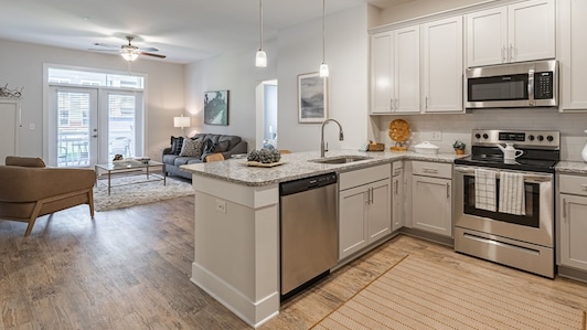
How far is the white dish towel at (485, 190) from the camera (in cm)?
287.7
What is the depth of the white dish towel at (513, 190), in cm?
273.8
